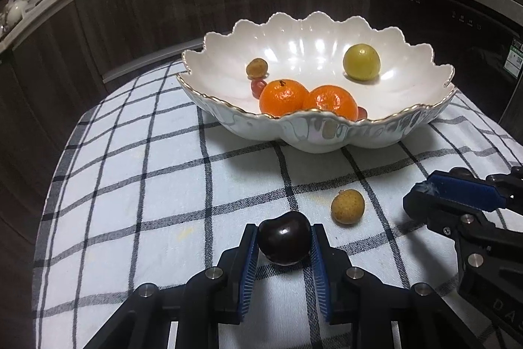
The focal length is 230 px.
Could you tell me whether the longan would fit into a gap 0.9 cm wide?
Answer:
no
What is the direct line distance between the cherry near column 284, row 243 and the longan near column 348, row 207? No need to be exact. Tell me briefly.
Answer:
I get 5 cm.
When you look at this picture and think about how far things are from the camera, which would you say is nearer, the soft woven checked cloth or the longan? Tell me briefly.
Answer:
The longan is nearer the lens.
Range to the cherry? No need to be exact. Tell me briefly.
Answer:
Maybe 11 cm.
